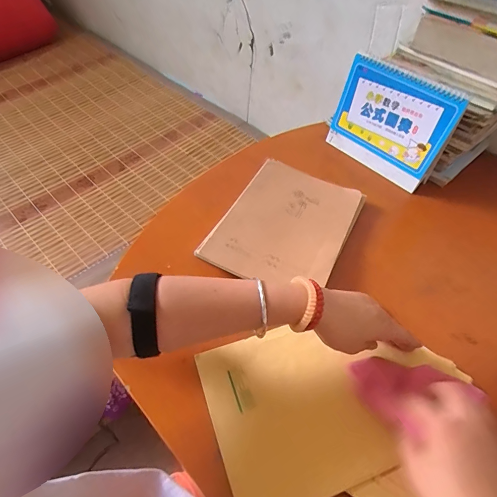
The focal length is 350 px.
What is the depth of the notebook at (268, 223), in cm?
55.1
